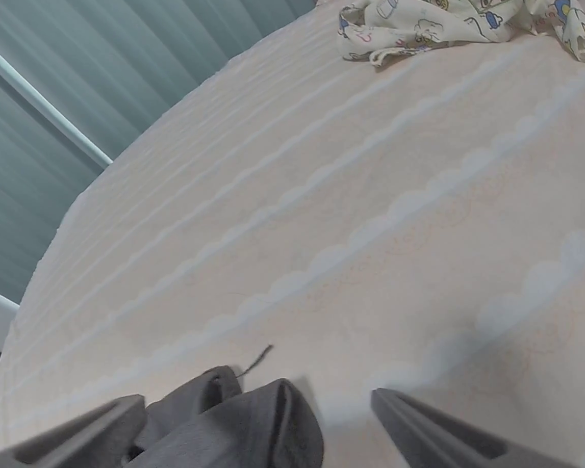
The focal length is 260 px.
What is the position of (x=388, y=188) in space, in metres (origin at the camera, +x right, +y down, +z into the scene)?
(0.062, -0.030, 0.169)

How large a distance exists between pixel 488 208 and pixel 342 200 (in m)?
0.090

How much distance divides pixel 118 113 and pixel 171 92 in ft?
0.993

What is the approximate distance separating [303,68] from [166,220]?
337mm

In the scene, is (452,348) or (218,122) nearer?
(452,348)

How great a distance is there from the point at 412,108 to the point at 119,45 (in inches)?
56.09

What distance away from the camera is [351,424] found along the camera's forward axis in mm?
96

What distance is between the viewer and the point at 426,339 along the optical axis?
0.348 feet

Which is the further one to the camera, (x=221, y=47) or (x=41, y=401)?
(x=221, y=47)

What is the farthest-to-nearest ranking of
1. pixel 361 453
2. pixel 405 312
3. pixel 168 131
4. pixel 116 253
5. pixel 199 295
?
pixel 168 131
pixel 116 253
pixel 199 295
pixel 405 312
pixel 361 453

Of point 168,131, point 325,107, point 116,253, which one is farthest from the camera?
point 168,131

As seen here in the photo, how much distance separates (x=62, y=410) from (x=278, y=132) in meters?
0.397

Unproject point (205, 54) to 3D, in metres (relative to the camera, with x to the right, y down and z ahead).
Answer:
(-0.400, -0.914, 1.155)

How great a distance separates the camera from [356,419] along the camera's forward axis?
0.097 metres

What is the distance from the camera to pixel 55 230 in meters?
1.303

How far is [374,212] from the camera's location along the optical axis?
0.535 feet

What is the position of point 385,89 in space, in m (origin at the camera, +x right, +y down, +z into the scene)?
(0.096, -0.145, 0.250)

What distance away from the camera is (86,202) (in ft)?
2.553

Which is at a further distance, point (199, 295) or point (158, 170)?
point (158, 170)

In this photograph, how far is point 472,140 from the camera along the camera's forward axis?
0.528 feet

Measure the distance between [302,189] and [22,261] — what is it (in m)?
2.204

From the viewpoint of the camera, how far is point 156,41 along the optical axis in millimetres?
1026

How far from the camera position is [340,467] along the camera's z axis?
8.5 centimetres
